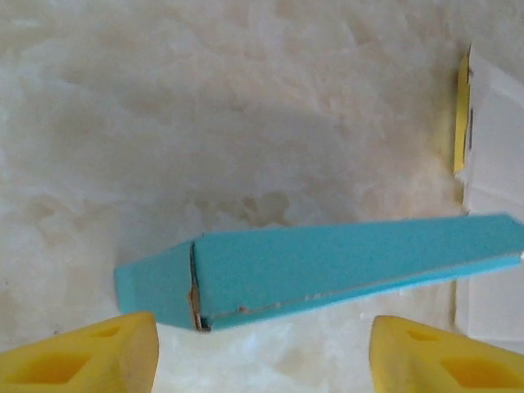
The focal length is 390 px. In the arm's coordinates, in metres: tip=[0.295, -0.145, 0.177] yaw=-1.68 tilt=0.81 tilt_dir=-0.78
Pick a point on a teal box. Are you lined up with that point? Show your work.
Teal box: at (218, 281)
Where the gripper would land, going straight down: (211, 315)
Gap right in the image ≈ 0.004 m
Gap up in the image ≈ 0.009 m
Image right, in the arm's axes = (cos(yaw), sin(yaw)) = (cos(-1.68), sin(-1.68)) = (-0.109, -0.994)
Image up, in the arm's axes = (-sin(yaw), cos(yaw)) = (0.994, -0.109)
Move = gap right * image right + gap up * image up = 0.004 * (-0.109, -0.994) + 0.009 * (0.994, -0.109) = (0.009, -0.005) m
Target = tip + move = (0.295, -0.145) + (0.009, -0.005) = (0.304, -0.150) m
Length of the move = sqrt(0.009^2 + (-0.005)^2) = 0.010 m
Lined up (within 0.02 m)? 0.010 < 0.02, so yes
